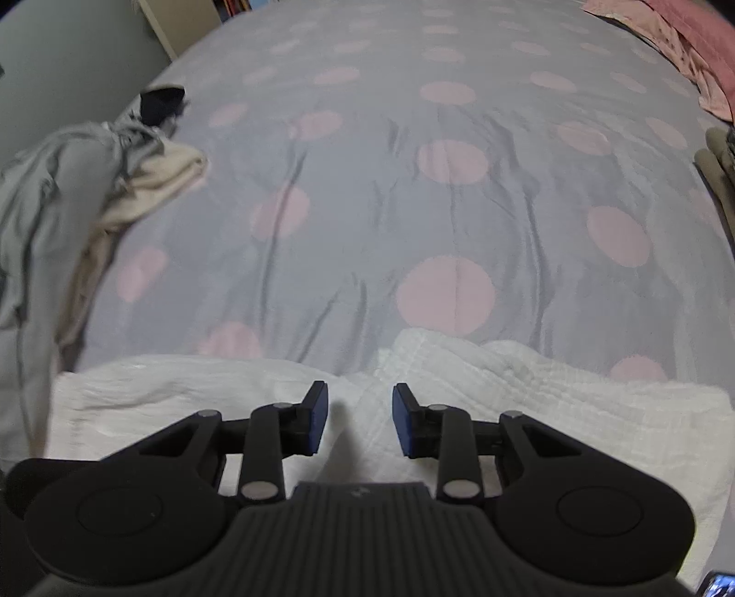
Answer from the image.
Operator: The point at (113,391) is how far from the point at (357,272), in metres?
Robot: 0.235 metres.
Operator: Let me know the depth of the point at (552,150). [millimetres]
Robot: 293 millimetres.
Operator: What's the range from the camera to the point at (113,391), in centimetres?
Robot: 23.1 centimetres.
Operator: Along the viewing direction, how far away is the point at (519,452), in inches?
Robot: 2.6 inches.
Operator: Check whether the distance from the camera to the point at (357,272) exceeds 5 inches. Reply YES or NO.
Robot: YES.
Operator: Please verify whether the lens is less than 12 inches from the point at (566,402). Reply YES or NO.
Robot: YES.
